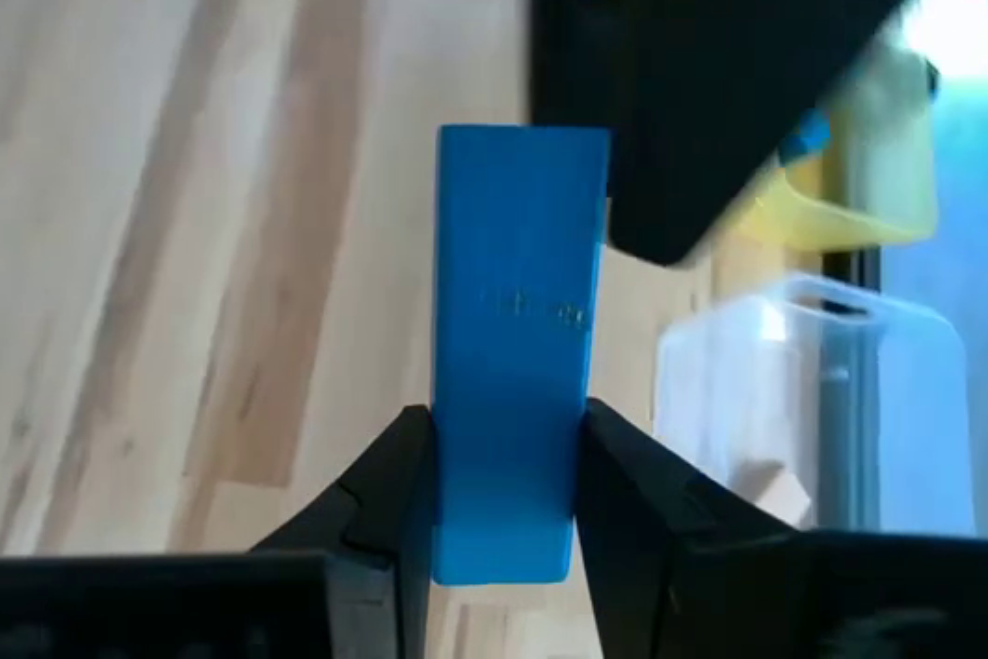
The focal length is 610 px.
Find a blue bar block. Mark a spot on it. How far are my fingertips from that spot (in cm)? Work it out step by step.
Where the fingertips would meet: pixel (497, 427), depth ~ 10.9 cm
Blue bar block: pixel (521, 175), depth ~ 8.6 cm
Forward = object depth - fingertip depth = 8.6 - 10.9 = -2.3 cm
Right of the fingertips ~ 0.1 cm
Down from the fingertips ~ -4.0 cm
Total distance = sqrt(forward**2 + right**2 + down**2) = sqrt((-2.3)**2 + 0.1**2 + (-4.0)**2) = 4.6 cm
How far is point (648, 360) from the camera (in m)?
0.341
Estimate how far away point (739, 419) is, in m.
0.361
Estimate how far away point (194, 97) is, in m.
0.267
